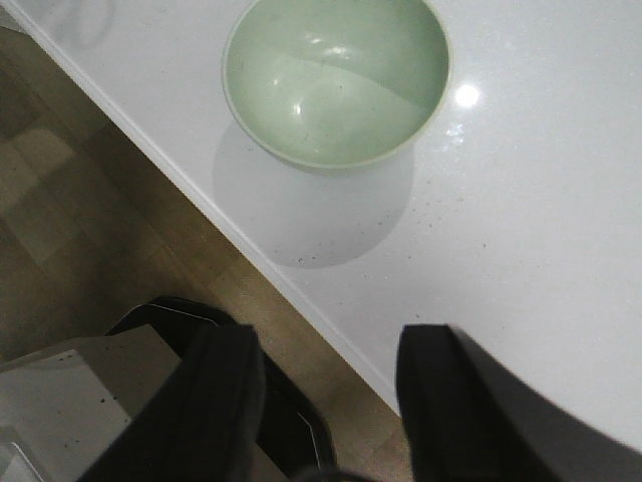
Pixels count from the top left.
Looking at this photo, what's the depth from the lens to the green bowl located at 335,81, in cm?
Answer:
approx. 33.5 cm
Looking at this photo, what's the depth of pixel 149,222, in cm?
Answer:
approx. 125.7 cm
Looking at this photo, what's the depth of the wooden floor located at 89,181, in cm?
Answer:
approx. 130.3 cm
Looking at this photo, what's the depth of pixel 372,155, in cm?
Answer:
approx. 31.4 cm
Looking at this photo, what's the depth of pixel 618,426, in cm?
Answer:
approx. 28.0 cm
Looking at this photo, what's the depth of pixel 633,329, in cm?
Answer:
approx. 29.4 cm
